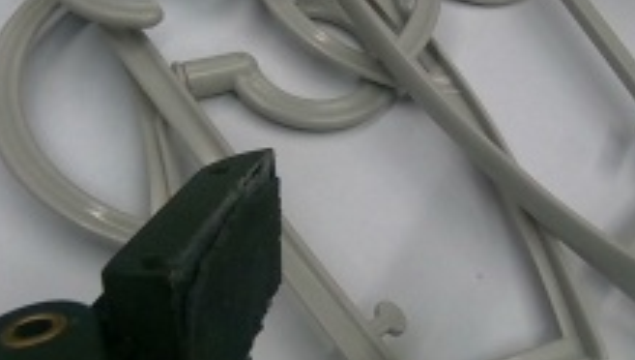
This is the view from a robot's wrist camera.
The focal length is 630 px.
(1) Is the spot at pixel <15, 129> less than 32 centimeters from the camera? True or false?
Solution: True
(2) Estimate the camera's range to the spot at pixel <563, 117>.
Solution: 23.3 centimeters
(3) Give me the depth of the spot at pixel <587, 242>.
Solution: 19.3 centimeters
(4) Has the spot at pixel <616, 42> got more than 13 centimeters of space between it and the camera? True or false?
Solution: True
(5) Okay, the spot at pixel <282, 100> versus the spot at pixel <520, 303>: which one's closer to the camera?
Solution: The spot at pixel <520, 303>
